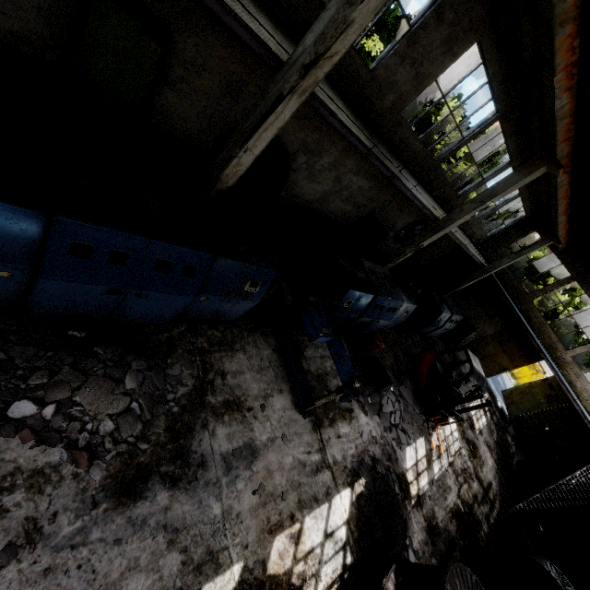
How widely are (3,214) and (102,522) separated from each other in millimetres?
3803

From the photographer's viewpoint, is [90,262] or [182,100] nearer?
[90,262]

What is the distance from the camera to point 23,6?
213 inches

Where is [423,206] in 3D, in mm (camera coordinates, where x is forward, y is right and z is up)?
(10945, 4771, 3266)

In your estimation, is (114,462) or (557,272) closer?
(114,462)

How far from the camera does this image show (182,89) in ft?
24.2

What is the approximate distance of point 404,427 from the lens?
9.97 metres

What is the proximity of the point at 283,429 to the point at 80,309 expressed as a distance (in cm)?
445

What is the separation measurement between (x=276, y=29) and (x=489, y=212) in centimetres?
1725

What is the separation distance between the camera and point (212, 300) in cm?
562

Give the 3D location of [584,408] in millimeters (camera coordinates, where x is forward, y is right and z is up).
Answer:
(17594, 17236, -6790)

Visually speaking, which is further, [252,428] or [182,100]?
[182,100]

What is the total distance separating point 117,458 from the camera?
4113 mm

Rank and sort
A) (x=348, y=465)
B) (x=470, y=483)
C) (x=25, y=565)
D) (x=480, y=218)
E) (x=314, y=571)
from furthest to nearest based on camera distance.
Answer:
(x=480, y=218), (x=470, y=483), (x=348, y=465), (x=314, y=571), (x=25, y=565)

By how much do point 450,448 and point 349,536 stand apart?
7.45 m

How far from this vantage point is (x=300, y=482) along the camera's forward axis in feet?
19.7

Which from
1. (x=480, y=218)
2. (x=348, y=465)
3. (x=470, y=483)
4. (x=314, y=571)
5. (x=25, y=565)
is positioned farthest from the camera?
(x=480, y=218)

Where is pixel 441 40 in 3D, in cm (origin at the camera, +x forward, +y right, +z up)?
(816, 404, 705)

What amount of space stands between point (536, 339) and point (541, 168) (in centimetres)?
1246

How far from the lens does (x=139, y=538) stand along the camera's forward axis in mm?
3863

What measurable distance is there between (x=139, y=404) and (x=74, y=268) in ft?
6.99

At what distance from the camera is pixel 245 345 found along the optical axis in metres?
6.80

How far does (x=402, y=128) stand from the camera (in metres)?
10.5
